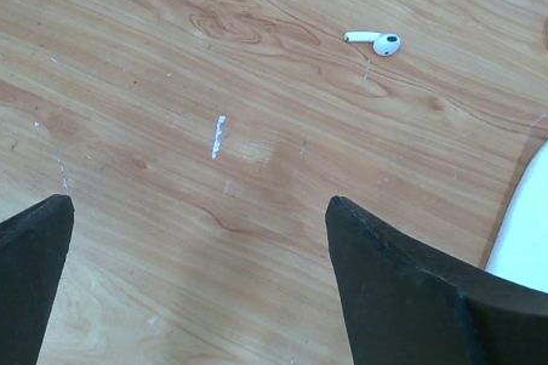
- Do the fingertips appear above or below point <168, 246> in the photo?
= above
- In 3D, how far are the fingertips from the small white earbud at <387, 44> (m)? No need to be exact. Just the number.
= 0.19
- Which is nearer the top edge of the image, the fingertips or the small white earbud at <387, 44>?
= the small white earbud at <387, 44>
